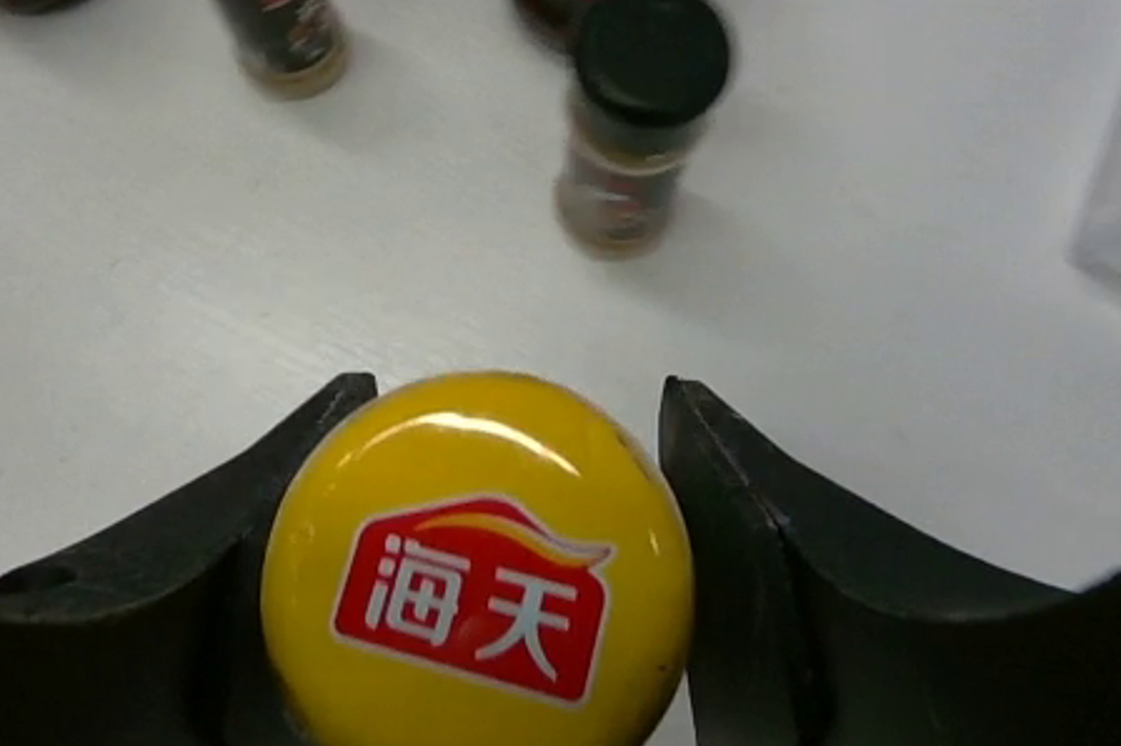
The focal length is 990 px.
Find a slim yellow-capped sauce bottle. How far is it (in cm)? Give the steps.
Pixel: (474, 594)
Endpoints: (261, 598), (691, 598)
Size in pixels = 691 - 261 = 430 px
Physical size ~ 3.6 cm
Distance = focal length * physical size / size in pixels = 990 * 3.6 / 430 = 8.3 cm
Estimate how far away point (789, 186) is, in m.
0.337
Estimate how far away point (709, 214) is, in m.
0.333
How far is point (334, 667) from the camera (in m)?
0.079
